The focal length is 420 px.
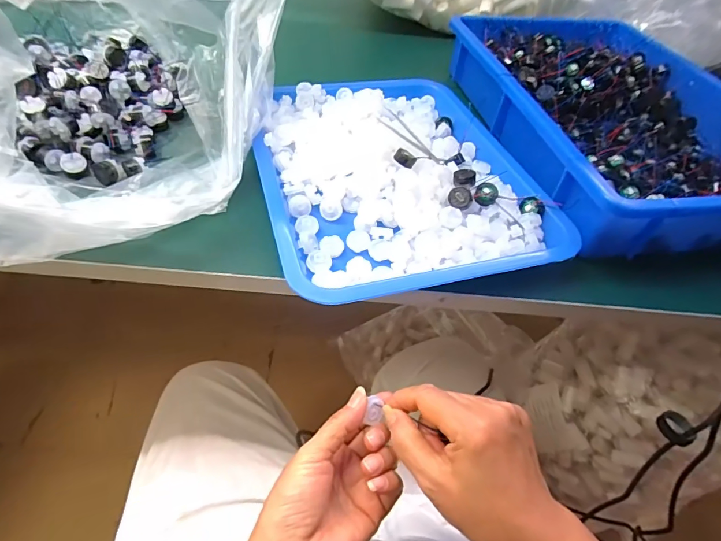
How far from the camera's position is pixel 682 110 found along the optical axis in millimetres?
525

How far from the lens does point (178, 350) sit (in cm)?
124.7

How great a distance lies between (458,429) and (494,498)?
0.042 metres

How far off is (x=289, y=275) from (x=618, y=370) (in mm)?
505

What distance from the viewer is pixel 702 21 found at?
588mm

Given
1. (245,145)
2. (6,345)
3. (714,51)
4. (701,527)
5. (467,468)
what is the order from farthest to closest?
(6,345) → (701,527) → (714,51) → (245,145) → (467,468)

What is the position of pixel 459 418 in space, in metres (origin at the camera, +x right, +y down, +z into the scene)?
(0.061, 0.092, 0.260)

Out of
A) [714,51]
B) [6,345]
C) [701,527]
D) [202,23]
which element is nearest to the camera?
[202,23]

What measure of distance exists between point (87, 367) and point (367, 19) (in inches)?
45.57

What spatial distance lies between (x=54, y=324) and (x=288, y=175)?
1127mm

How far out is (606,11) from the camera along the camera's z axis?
0.612 m

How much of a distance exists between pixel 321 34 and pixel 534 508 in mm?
844

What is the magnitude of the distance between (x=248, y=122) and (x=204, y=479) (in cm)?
36.1

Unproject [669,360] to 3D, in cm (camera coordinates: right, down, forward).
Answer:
(42.4, 12.4, 57.6)

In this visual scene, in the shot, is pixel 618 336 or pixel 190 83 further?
pixel 618 336

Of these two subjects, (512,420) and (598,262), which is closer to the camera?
(512,420)

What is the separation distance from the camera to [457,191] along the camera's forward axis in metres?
0.391

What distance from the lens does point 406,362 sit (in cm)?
61.3

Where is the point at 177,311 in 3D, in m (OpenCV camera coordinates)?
(-0.546, 0.121, 1.251)

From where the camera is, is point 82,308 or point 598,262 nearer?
point 598,262

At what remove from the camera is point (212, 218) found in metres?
0.389

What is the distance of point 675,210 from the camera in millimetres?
340

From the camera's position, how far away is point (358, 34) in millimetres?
804
